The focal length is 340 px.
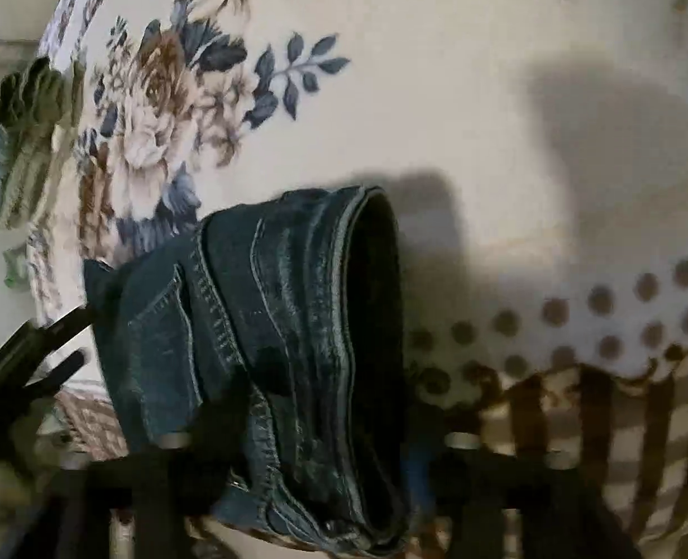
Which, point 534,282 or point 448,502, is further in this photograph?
point 534,282

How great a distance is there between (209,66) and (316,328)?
176 millimetres

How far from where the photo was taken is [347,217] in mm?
93

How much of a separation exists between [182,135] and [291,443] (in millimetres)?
187

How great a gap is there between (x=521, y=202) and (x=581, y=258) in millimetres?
28

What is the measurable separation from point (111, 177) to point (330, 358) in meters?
0.287

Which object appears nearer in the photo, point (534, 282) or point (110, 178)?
point (534, 282)

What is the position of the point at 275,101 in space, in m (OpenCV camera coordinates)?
(-0.030, -0.083, 0.144)

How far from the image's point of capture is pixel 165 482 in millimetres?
56

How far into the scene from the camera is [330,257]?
0.295ft

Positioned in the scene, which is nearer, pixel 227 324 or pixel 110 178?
pixel 227 324

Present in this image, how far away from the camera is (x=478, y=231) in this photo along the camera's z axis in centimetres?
11.1

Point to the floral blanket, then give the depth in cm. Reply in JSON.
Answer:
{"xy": [487, 73], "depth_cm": 9.9}

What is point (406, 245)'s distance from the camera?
0.410 ft

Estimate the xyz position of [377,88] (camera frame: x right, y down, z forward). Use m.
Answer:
(0.014, -0.074, 0.120)

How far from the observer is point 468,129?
107 mm

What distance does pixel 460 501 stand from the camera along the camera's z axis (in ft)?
0.193

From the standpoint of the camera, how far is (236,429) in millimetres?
85
